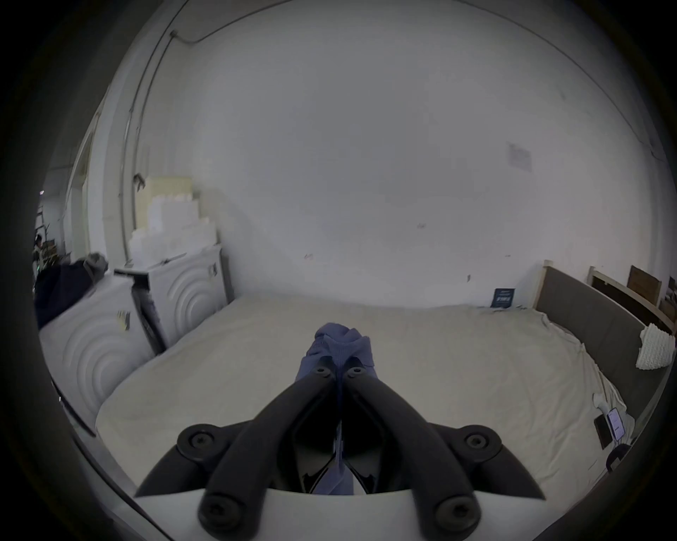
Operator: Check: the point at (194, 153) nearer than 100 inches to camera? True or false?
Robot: true
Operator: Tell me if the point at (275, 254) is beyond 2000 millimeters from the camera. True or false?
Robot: false
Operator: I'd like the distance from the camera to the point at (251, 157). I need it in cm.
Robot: Somewhere near 108.0 centimeters.
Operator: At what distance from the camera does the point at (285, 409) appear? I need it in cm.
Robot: About 6.1 centimeters from the camera.
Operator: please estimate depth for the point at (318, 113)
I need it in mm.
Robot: The point at (318, 113) sits about 930 millimeters away.
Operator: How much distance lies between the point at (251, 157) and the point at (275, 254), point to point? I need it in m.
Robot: Somewhere around 0.668 meters.
